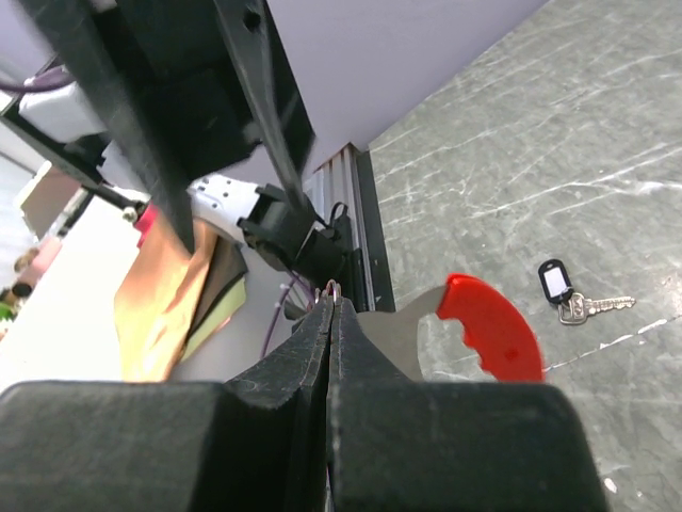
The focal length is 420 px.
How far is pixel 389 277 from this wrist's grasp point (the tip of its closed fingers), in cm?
36.8

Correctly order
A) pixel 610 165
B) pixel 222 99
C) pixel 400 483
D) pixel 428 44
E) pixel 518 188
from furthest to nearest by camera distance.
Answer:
pixel 428 44
pixel 518 188
pixel 610 165
pixel 222 99
pixel 400 483

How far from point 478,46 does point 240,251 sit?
576 millimetres

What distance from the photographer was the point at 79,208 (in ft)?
8.262

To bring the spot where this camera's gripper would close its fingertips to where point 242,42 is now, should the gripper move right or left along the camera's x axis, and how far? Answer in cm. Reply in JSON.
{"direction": "left", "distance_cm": 3.8}

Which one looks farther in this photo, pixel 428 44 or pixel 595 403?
pixel 428 44

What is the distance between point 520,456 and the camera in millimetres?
30

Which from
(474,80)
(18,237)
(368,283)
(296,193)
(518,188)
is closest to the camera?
(296,193)

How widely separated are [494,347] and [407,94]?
61.7 centimetres

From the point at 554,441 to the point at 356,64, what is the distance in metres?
0.724

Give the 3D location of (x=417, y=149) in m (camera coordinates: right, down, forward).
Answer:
(0.102, -0.154, 0.623)

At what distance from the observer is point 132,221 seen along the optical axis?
1377 millimetres

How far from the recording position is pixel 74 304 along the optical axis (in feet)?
5.878

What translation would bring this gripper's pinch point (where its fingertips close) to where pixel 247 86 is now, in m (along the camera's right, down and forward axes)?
(-0.035, -0.085, 0.017)

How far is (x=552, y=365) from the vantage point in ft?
1.058

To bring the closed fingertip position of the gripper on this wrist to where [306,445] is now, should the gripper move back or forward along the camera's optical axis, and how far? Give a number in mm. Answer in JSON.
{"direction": "back", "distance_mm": 90}

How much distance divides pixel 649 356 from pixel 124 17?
14.07 inches

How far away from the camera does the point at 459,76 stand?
65.4cm

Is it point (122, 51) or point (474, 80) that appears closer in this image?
point (122, 51)

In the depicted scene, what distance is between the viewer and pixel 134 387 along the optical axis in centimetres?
3.4

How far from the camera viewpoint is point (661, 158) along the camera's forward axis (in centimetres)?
35.2

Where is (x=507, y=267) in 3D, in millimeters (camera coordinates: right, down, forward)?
(152, 13, 400)

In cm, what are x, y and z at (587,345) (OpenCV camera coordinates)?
(18.0, 6.9, 31.3)

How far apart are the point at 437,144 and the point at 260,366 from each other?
0.556m

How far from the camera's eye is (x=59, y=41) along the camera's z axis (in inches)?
6.21

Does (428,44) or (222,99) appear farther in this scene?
(428,44)

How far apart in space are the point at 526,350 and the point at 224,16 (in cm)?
19.4
